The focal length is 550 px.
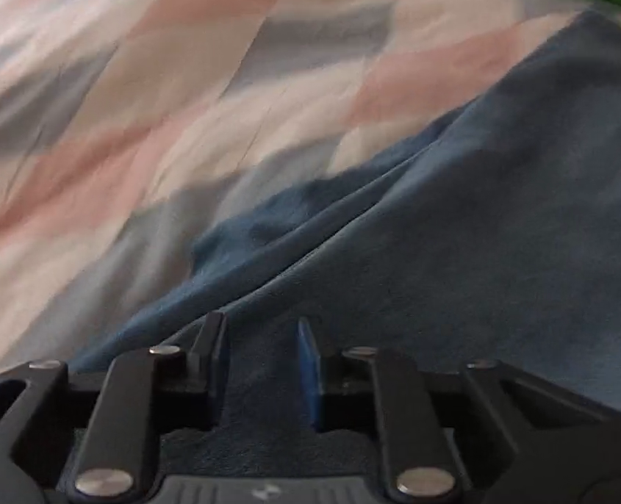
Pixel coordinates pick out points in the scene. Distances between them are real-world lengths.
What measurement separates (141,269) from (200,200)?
5.7cm

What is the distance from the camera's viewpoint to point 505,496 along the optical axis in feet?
0.202

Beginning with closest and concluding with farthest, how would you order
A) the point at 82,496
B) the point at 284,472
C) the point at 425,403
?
the point at 82,496 < the point at 425,403 < the point at 284,472

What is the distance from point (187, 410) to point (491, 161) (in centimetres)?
19.2

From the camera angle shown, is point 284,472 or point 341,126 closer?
point 284,472

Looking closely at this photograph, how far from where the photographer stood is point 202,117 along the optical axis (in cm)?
37.0

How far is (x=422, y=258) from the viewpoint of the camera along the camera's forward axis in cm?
21.1

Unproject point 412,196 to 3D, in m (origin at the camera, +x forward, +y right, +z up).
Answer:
(0.223, 0.041, 0.022)

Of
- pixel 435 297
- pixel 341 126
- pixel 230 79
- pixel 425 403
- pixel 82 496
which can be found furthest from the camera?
pixel 230 79

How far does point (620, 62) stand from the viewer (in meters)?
0.300

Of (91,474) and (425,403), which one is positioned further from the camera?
(425,403)

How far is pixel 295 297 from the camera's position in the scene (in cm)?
18.9

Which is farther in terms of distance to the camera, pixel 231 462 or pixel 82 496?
pixel 231 462

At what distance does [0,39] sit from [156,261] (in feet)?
1.830

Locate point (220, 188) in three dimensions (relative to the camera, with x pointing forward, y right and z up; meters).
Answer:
(0.297, -0.049, 0.034)

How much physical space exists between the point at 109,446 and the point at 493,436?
0.056 meters

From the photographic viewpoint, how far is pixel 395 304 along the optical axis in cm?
19.8

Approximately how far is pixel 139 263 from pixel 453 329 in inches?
5.81

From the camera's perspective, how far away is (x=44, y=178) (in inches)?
13.48

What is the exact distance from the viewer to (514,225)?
22.5 cm

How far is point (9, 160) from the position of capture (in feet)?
1.199

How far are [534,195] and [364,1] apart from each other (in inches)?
14.06

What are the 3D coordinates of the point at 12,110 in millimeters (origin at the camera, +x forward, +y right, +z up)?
(419, -255, 119)
